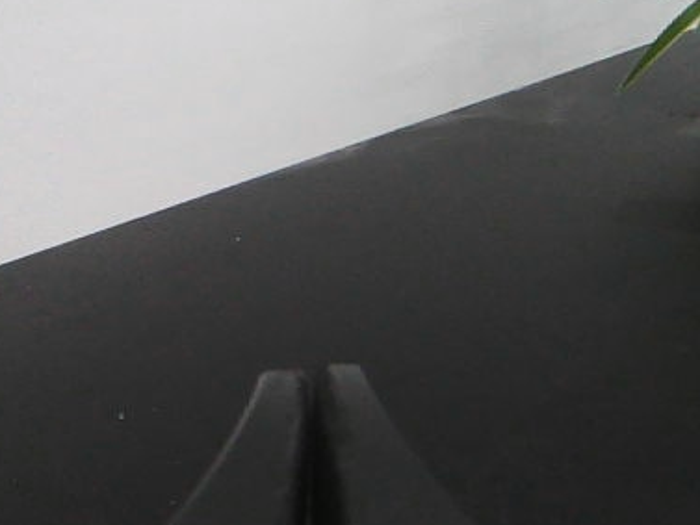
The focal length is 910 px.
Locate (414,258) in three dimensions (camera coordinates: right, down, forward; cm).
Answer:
(5.6, -0.3, 78.9)

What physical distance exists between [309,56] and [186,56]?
16.2cm

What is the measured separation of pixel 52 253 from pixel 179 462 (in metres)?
0.372

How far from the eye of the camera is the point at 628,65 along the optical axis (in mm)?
1337

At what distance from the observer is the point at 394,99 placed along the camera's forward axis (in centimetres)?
112.4

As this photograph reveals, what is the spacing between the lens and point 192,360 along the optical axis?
2.168ft

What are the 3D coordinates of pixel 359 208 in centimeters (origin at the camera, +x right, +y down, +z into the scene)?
(0.9, -5.3, 89.9)

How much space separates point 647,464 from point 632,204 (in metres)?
0.385

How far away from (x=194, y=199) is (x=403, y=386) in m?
0.421

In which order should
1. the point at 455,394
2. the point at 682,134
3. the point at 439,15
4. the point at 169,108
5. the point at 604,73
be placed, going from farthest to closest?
the point at 604,73
the point at 439,15
the point at 682,134
the point at 169,108
the point at 455,394

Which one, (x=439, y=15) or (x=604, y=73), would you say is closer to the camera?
(x=439, y=15)

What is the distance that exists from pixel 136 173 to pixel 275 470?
33.46 inches

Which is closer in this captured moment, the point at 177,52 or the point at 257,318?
the point at 257,318

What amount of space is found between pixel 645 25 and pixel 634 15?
0.037m

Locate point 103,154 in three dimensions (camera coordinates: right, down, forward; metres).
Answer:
(-0.241, -0.105, 0.876)

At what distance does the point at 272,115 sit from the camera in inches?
39.43

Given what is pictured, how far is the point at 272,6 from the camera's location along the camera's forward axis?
0.957 m

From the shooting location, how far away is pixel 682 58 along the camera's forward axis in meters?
1.337

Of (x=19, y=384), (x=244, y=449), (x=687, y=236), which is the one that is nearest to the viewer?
(x=244, y=449)

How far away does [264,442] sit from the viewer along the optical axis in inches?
3.74

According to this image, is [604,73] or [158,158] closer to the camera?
[158,158]

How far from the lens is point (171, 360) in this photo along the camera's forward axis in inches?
26.10

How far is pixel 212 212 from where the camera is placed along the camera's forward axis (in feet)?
3.003
